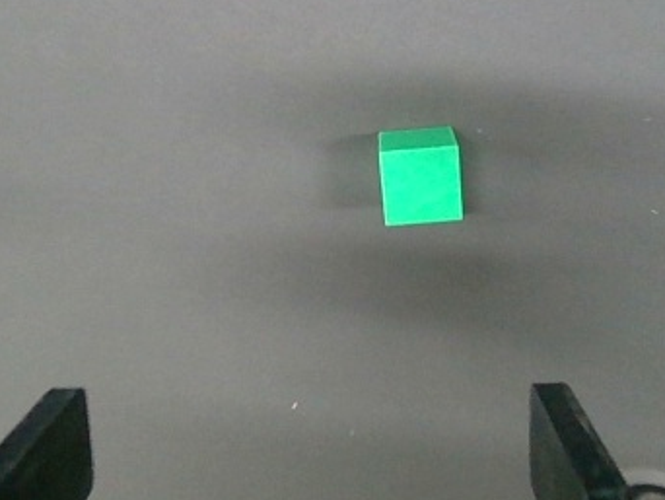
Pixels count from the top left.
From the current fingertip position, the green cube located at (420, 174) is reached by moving 3.7 centimeters right, 3.6 centimeters up and 17.6 centimeters forward.
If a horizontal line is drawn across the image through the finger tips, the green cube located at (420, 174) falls above it.
